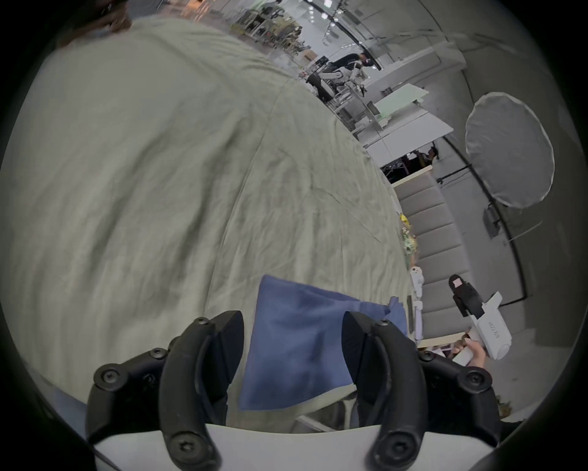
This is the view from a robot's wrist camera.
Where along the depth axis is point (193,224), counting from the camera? Approximately 0.139 m
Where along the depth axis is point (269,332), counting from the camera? Approximately 0.153 m
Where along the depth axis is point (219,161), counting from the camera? Approximately 0.181 m
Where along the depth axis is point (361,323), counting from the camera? Approximately 0.087 m
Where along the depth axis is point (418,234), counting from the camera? Approximately 0.949 m
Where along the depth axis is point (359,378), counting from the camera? Approximately 0.070 m
